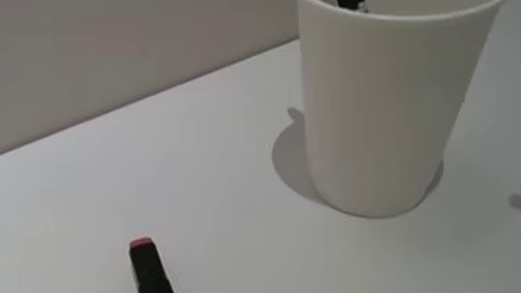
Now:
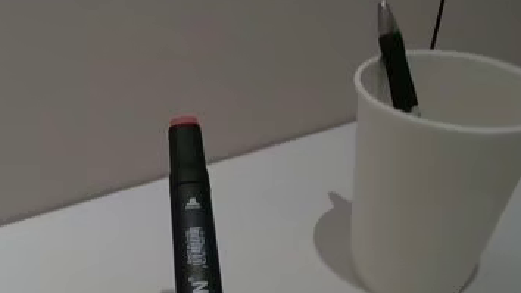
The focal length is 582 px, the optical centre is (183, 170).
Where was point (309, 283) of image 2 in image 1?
[267, 204]
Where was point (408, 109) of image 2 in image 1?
[354, 6]
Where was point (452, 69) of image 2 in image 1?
out of view
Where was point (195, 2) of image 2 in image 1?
out of view
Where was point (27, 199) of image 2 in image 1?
out of view
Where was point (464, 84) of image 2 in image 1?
out of view
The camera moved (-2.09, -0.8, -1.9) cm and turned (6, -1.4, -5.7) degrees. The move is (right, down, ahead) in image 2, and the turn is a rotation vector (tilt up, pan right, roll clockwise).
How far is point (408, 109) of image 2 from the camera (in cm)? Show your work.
Same point in image 1: (354, 6)
Lens distortion: small
Corrected for the turn = (354, 6) rotated by (-6, 1.4, 5.7) degrees = (378, 87)
Parallax in x = 378 - 408 = -30 px
Pixels from centre = 378 - 183 = 195 px
Depth = (focal length × move right - pixels from centre × move ahead) / parallax = (582 × (-2.09) - 195 × (-1.9)) / (-30) = (-1216.38 - (-370.5)) / (-30) = -845.88 / (-30) = 28.2 cm
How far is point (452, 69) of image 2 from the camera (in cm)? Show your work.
Same point in image 1: out of view, so can't triangulate
Estimated depth ≈ 29.1 cm
